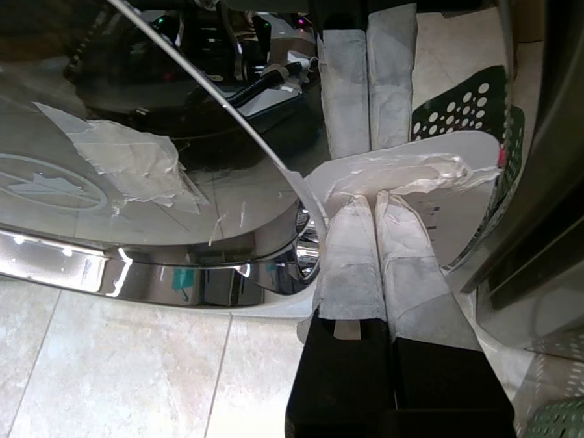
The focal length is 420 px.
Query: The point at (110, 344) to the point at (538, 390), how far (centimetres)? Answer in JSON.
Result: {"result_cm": 72.3}
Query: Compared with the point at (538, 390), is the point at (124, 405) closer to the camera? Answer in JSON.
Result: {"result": false}
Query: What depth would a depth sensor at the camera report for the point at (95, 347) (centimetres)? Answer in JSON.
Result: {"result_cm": 79.1}
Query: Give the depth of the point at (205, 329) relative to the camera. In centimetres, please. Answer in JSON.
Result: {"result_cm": 76.3}
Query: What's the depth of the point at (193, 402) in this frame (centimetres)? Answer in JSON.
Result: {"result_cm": 72.1}
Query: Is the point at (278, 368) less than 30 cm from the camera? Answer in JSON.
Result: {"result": false}
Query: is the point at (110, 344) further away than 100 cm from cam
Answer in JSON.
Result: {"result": false}
